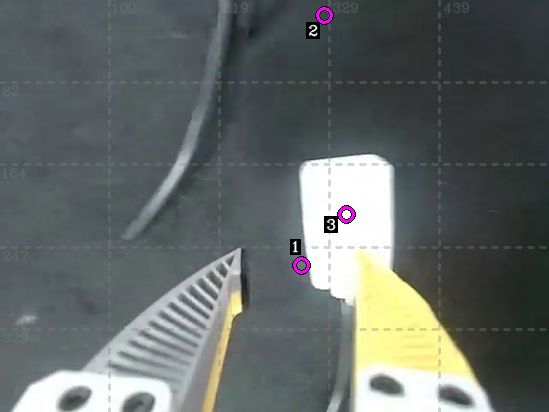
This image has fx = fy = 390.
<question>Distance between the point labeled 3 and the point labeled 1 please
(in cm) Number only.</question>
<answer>4.0</answer>
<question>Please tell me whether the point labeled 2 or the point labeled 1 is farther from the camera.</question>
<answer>point labeled 1</answer>
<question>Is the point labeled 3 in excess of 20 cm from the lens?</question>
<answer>no</answer>
